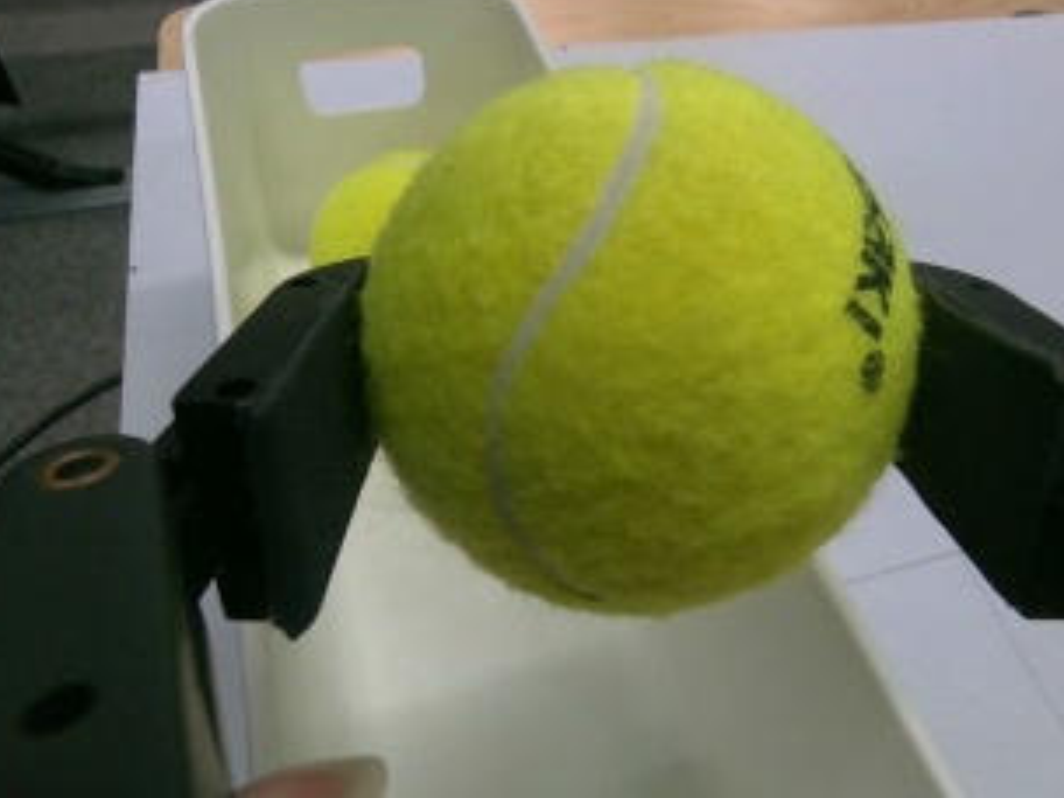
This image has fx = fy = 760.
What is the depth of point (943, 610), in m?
0.23
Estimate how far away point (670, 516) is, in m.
0.08
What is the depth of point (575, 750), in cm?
19.6
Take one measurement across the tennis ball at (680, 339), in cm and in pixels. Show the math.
Real size ≈ 6.7 cm
Endpoints: (365, 339), (915, 339)
Apparent size = 915 − 365 = 550 px
